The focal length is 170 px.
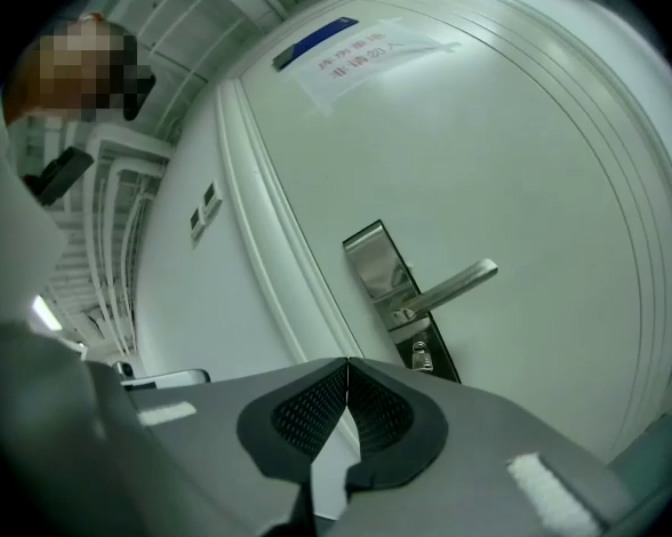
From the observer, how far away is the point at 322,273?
291 millimetres

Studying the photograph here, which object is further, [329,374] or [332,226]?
[332,226]

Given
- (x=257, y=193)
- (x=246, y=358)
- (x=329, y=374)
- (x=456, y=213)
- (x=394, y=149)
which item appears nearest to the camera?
(x=329, y=374)

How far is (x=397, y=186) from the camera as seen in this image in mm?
231

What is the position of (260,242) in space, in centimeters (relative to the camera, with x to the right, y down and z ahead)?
(-14.7, -5.0, 32.1)

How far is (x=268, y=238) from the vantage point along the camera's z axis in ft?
1.044

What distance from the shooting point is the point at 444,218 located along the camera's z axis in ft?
0.676

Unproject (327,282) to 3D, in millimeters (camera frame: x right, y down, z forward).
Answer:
(-14, 24, 288)

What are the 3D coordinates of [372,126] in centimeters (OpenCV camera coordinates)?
(5.6, -23.8, 23.9)

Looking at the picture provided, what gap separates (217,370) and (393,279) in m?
0.659

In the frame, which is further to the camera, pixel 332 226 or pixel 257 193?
pixel 257 193

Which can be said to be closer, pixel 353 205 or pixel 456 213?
pixel 456 213

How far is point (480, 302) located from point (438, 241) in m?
0.104

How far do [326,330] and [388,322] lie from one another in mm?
106

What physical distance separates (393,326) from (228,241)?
1.376ft

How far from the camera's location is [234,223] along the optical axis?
382mm

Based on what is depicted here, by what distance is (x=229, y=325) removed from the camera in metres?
0.421

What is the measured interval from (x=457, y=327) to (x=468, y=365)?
0.067m

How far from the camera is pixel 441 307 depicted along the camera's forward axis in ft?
0.702

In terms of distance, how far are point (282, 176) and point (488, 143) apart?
360mm

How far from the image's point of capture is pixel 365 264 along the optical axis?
0.822 feet

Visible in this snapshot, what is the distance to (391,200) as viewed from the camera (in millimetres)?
236

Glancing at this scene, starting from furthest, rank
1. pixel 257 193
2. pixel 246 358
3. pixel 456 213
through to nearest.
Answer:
1. pixel 246 358
2. pixel 257 193
3. pixel 456 213
